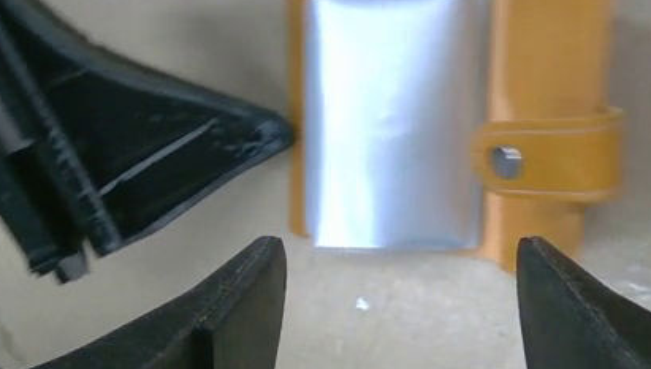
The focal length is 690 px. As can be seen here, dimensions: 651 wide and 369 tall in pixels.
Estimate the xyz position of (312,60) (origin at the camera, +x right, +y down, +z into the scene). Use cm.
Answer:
(-0.4, -4.5, 25.2)

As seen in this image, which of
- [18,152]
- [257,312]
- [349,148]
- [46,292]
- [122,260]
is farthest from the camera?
[46,292]

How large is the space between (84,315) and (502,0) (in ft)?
0.879

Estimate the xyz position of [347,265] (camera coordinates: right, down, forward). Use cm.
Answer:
(1.0, 3.4, 28.9)

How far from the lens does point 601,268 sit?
236mm

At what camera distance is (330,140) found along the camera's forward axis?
0.252m

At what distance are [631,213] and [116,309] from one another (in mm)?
255

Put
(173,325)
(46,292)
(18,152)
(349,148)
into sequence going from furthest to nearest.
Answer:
1. (46,292)
2. (349,148)
3. (18,152)
4. (173,325)

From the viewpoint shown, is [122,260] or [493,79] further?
[122,260]

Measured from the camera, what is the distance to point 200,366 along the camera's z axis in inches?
3.55

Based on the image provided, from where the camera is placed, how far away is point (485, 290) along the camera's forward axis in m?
0.260

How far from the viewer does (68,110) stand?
234 mm

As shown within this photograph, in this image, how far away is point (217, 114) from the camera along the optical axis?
260 mm

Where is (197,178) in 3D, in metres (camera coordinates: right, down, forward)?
(-0.047, -0.002, 0.268)

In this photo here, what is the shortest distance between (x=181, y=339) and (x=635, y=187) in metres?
0.185

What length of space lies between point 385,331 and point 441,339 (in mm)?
24

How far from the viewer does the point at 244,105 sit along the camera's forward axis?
267 millimetres

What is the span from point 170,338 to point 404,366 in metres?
0.205

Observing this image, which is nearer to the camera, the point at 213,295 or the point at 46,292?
the point at 213,295

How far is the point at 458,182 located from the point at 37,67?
14.3 cm

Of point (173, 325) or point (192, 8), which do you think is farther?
point (192, 8)

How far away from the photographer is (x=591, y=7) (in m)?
0.184

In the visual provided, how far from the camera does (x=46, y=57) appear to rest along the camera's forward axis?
0.734 feet
